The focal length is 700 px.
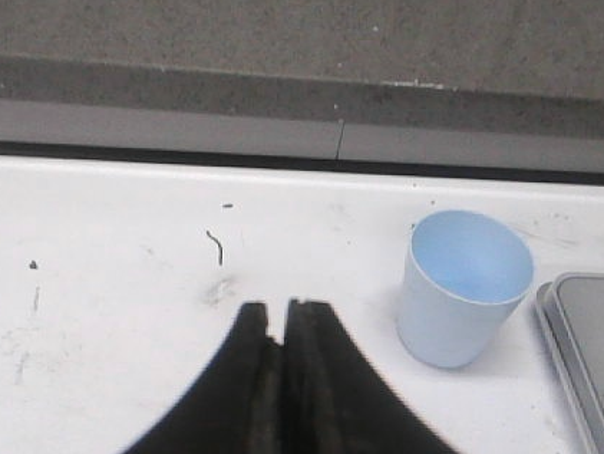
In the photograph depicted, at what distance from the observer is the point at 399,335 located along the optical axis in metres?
0.479

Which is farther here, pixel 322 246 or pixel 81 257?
pixel 322 246

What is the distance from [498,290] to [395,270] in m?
0.086

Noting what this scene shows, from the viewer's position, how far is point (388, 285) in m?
0.510

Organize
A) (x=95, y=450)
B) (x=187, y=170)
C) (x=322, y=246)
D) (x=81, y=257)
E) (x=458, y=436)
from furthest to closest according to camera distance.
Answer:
(x=187, y=170) > (x=322, y=246) > (x=81, y=257) > (x=458, y=436) > (x=95, y=450)

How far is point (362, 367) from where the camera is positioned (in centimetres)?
9.8

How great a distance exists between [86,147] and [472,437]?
36.4 cm

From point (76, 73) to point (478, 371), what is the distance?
0.346 metres

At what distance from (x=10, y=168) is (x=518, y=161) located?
0.416 m

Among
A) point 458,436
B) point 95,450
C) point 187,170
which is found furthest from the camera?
point 187,170

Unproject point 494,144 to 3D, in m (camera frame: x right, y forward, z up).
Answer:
(0.159, 0.584, 0.068)

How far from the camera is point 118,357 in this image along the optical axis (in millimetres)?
441

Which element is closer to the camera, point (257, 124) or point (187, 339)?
point (187, 339)

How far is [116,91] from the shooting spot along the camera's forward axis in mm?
515

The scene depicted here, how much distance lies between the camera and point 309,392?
3.73 inches

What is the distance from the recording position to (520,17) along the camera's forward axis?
62.4cm

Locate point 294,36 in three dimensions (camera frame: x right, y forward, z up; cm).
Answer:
(-0.6, 55.0, 15.0)

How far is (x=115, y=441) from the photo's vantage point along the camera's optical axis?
40.3 cm

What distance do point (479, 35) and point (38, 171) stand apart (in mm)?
375

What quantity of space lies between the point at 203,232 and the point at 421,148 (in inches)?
7.73

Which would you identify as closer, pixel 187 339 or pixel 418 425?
pixel 418 425

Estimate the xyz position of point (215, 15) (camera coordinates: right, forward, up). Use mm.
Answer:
(-69, 558, 170)

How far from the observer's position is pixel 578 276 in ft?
1.585
